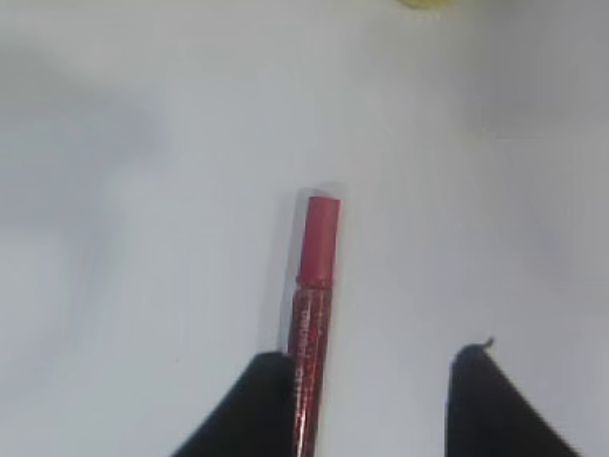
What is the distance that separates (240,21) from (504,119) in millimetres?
107

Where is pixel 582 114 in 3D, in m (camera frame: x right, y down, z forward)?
(0.111, -0.046, 0.306)

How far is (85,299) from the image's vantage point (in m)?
0.278

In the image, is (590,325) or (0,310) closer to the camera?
(0,310)

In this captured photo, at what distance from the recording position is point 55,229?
0.906 feet

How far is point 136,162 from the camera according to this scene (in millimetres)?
280

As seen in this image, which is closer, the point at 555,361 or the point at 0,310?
the point at 0,310

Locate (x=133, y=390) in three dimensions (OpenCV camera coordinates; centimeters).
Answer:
(-5.9, 5.6, 28.0)

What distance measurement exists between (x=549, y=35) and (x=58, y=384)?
223 millimetres

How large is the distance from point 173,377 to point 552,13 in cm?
20.0

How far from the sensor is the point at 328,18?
29.1 centimetres

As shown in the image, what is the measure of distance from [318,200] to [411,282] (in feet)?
0.160

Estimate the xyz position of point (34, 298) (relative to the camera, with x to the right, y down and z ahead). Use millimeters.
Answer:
(-91, 23, 275)

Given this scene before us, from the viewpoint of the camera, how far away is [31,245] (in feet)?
0.903

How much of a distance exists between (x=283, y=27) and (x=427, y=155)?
72mm

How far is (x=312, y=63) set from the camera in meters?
0.290

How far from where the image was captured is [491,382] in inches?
4.14

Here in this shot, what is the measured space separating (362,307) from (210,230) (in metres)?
0.062

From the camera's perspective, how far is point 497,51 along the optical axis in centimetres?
30.1

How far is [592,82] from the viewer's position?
0.307m
